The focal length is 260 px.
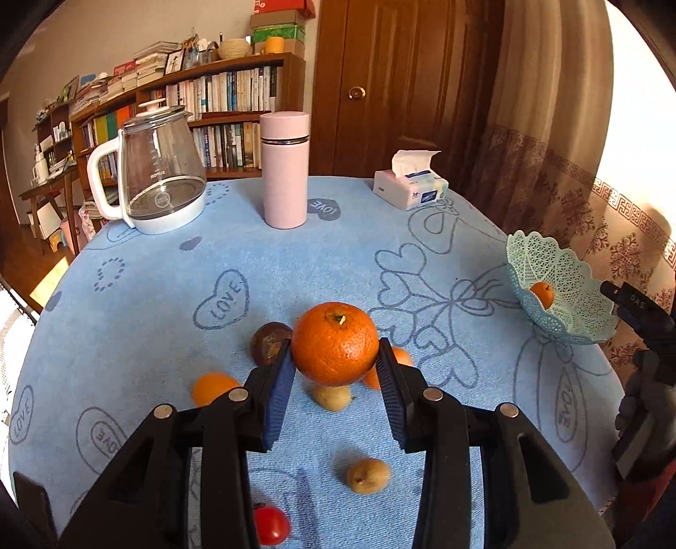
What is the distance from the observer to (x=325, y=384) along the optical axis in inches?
4.07

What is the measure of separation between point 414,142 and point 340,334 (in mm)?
1223

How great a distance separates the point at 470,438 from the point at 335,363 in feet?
0.189

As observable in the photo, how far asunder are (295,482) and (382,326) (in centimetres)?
16.2

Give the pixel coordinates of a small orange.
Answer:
(542, 294)

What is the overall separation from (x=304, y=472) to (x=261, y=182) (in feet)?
1.577

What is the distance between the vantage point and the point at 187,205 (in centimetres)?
34.0

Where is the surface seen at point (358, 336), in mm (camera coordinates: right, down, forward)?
(9, 23, 102)

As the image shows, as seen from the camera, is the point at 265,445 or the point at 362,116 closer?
the point at 265,445

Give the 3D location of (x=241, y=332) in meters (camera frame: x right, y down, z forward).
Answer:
(-0.087, 0.050, 0.225)

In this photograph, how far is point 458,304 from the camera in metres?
0.274

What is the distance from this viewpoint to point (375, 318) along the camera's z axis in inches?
9.99

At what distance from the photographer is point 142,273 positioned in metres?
0.259

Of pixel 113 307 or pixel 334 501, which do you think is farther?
pixel 113 307

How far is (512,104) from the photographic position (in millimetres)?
609

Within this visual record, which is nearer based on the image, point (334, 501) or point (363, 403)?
point (334, 501)

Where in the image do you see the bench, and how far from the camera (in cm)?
[169, 296], 24.3 cm

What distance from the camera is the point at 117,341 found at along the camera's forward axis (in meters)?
0.187

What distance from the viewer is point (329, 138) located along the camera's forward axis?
3.610 ft
